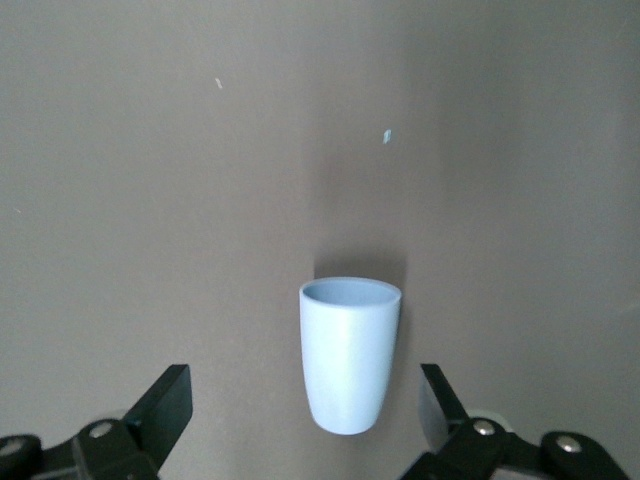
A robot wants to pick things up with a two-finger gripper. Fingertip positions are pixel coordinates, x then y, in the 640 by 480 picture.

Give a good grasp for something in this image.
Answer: [[287, 355], [405, 355]]

